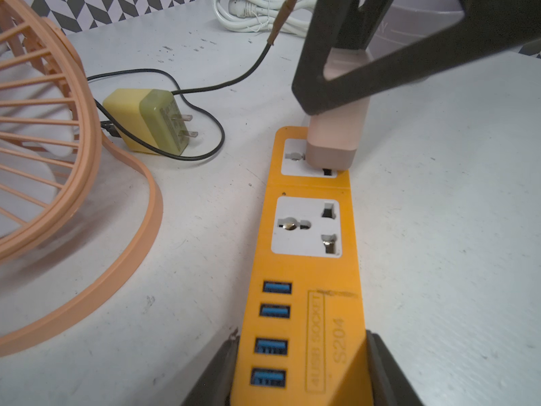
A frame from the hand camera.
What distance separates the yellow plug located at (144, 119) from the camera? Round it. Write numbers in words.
Eighteen centimetres.
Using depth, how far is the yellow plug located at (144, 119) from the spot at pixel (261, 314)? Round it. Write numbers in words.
Sixteen centimetres.
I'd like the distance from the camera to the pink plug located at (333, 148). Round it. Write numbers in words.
Twelve centimetres.
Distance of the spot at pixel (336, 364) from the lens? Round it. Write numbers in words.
Eight centimetres.
